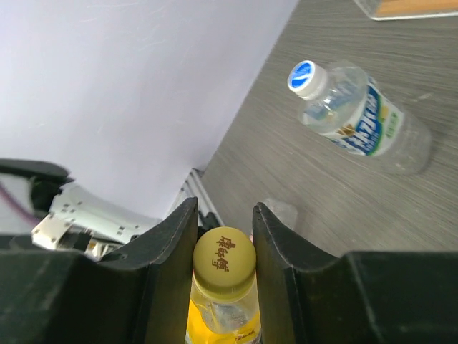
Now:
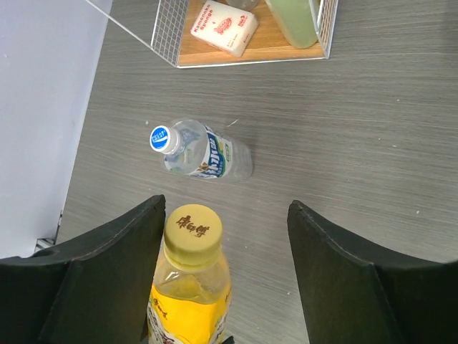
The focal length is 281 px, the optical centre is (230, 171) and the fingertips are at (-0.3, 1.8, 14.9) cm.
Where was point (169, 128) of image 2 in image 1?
[316, 65]
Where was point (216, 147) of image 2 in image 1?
[376, 111]
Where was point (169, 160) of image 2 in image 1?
[309, 114]
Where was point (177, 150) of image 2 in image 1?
[319, 98]
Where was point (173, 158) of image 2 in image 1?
[316, 114]
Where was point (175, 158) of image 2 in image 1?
[319, 114]
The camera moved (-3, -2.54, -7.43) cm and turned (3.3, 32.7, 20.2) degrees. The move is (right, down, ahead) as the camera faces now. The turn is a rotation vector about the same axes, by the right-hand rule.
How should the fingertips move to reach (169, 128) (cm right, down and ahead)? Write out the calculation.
Match in image 1: (316, 65)
Lens distortion: small
Corrected for the turn = (316, 65) rotated by (-3.3, -32.7, -20.2) degrees = (114, 86)
Disparity in x = 114 - 169 = -55 px
Pixels from centre = 114 - 230 = -116 px
Depth = (focal length * move right - pixels from centre * move ahead) / disparity = (281 * (-3) - (-116) * (-7.43)) / (-55) = (-843 - 861.88) / (-55) = -1704.88 / (-55) = 31.0 cm
Right of the camera = (x - centre x) * depth / focal length = (169 - 230) * 31.0 / 281 = -6.7 cm
Down from the camera = (y - centre y) * depth / focal length = (128 - 171) * 31.0 / 281 = -4.7 cm
Offset = (right, down, depth) - fingertips = (-6.7, -4.7, 31.0) - (-0.3, 1.8, 14.9) = (-6.4, -6.5, 16.1) cm
Between the fingers? no
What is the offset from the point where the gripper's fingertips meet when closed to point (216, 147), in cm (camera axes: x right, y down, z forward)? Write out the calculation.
Match in image 1: (376, 111)
Lens distortion: small
Corrected for the turn = (376, 111) rotated by (-3.3, -32.7, -20.2) degrees = (183, 118)
Disparity in x = 183 - 216 = -33 px
Pixels from centre = 183 - 230 = -47 px
Depth = (focal length * move right - pixels from centre * move ahead) / disparity = (281 * (-3) - (-47) * (-7.43)) / (-33) = (-843 - 349.21) / (-33) = -1192.21 / (-33) = 36.1 cm
Right of the camera = (x - centre x) * depth / focal length = (216 - 230) * 36.1 / 281 = -1.8 cm
Down from the camera = (y - centre y) * depth / focal length = (147 - 171) * 36.1 / 281 = -3.1 cm
Offset = (right, down, depth) - fingertips = (-1.8, -3.1, 36.1) - (-0.3, 1.8, 14.9) = (-1.5, -4.9, 21.2) cm
Between the fingers? no
